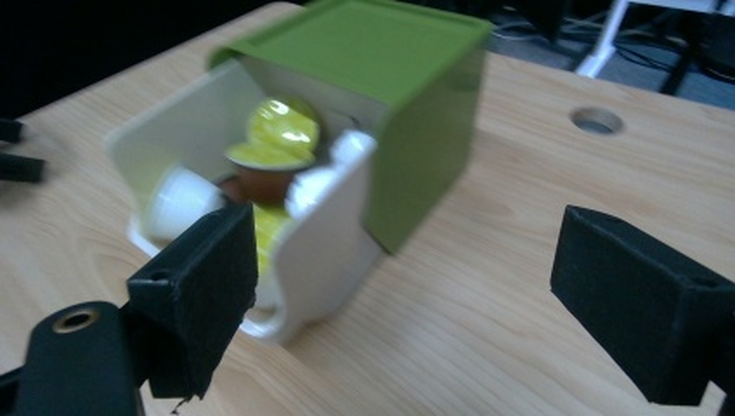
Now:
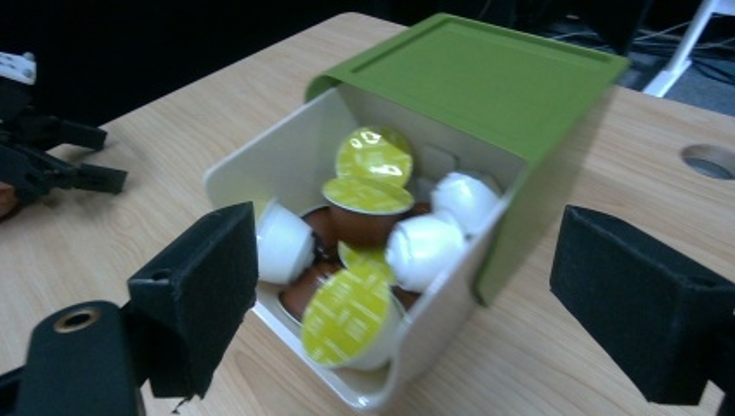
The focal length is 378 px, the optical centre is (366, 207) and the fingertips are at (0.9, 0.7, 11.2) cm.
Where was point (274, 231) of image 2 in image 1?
[182, 193]
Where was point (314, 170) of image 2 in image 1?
[224, 140]
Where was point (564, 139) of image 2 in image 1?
[427, 89]
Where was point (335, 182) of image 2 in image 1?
[240, 147]
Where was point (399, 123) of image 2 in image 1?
[304, 93]
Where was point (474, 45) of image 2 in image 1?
[369, 19]
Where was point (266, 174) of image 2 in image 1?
[174, 143]
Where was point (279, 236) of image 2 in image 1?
[187, 197]
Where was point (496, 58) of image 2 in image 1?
[386, 28]
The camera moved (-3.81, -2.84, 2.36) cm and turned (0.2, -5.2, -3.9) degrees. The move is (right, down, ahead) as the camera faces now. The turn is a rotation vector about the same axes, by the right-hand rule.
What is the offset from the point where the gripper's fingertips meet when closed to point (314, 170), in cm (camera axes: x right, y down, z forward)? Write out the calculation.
Match in image 1: (224, 140)
Lens distortion: small
Without the rotation = (224, 140) rotated by (-0.2, 5.2, 3.9) degrees = (267, 135)
Parallax in x = 267 - 314 = -47 px
Pixels from centre = 267 - 366 = -99 px
Depth = (focal length * move right - pixels from centre * move ahead) / parallax = (378 * (-3.81) - (-99) * 2.36) / (-47) = (-1440.18 - (-233.64)) / (-47) = -1206.54 / (-47) = 25.7 cm
Right of the camera = (x - centre x) * depth / focal length = (314 - 366) * 25.7 / 378 = -3.5 cm
Down from the camera = (y - centre y) * depth / focal length = (170 - 207) * 25.7 / 378 = -2.5 cm
Offset = (right, down, depth) - fingertips = (-3.5, -2.5, 25.7) - (0.9, 0.7, 11.2) = (-4.4, -3.2, 14.5) cm
Between the fingers? no
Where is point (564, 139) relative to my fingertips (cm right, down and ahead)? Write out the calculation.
Match in image 1: (427, 89)
Lens distortion: small
Without the rotation = (427, 89) rotated by (-0.2, 5.2, 3.9) degrees = (471, 94)
Parallax in x = 471 - 564 = -93 px
Pixels from centre = 471 - 366 = 105 px
Depth = (focal length * move right - pixels from centre * move ahead) / parallax = (378 * (-3.81) - 105 * 2.36) / (-93) = (-1440.18 - 247.8) / (-93) = -1687.98 / (-93) = 18.2 cm
Right of the camera = (x - centre x) * depth / focal length = (564 - 366) * 18.2 / 378 = 9.5 cm
Down from the camera = (y - centre y) * depth / focal length = (139 - 207) * 18.2 / 378 = -3.3 cm
Offset = (right, down, depth) - fingertips = (9.5, -3.3, 18.2) - (0.9, 0.7, 11.2) = (8.6, -4.0, 7.0) cm
Between the fingers? no
